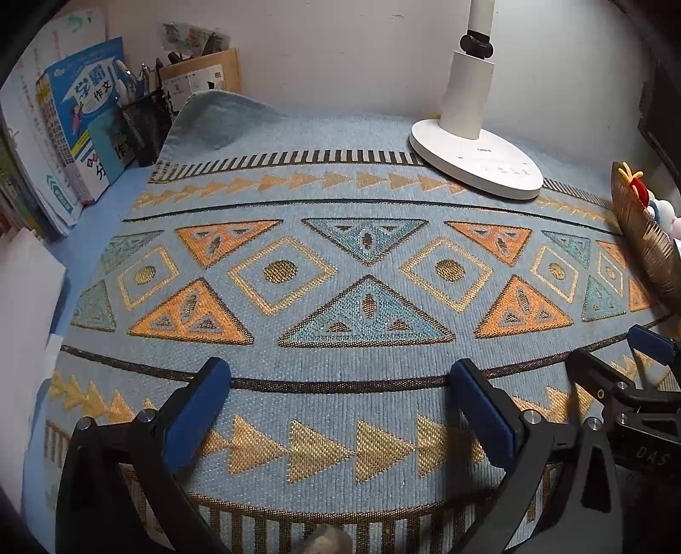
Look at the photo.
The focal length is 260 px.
nearest pick (the patterned mat at (341,179), the surface at (461,488)):
The surface at (461,488)
nearest pick (the surface at (258,265), the cardboard box at (204,77)):
The surface at (258,265)
nearest pick (the surface at (291,243), the surface at (167,359)):
The surface at (167,359)
nearest pick (the surface at (433,114), the surface at (275,170)):
The surface at (275,170)
lens-to-surface at (232,462) distance:
88 millimetres
direct distance the cardboard box at (204,77)–the surface at (167,359):
267 millimetres
distance from the patterned mat at (341,179) to the surface at (258,265):
104 millimetres
